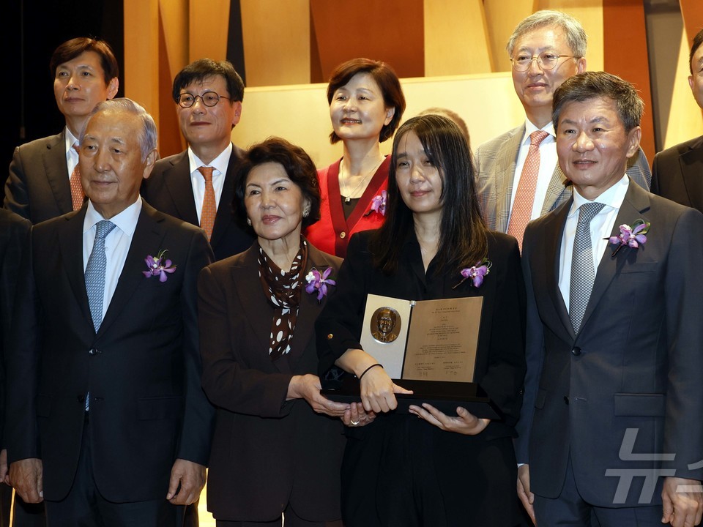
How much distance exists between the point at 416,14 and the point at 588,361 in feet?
14.6

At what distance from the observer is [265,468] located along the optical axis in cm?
264

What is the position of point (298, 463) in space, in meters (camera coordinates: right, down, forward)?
(-0.15, 0.58, 2.65)

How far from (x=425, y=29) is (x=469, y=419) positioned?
4.51m

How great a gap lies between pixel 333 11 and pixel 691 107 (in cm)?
251

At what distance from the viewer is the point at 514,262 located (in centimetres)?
256

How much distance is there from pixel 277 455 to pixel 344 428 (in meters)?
0.21

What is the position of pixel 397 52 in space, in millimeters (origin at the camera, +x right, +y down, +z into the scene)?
(322, -1482, 6407)

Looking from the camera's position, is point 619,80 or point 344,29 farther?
point 344,29

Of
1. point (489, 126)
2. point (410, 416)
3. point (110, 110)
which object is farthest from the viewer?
point (489, 126)

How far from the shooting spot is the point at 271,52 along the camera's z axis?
6822 mm

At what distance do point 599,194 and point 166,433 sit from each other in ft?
4.90

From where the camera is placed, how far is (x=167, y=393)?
2.87m

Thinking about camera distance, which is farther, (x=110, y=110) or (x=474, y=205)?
(x=110, y=110)

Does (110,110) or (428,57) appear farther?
(428,57)

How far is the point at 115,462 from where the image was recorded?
2.78 m

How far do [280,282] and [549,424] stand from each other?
2.99 ft

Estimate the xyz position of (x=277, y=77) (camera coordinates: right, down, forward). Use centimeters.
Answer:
(-55, -139, 682)

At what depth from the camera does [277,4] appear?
6824mm

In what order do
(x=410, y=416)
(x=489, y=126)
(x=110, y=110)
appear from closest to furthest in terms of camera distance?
1. (x=410, y=416)
2. (x=110, y=110)
3. (x=489, y=126)

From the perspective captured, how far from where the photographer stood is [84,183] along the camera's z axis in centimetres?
300

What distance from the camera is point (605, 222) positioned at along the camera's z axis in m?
2.52

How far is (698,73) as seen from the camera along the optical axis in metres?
3.25
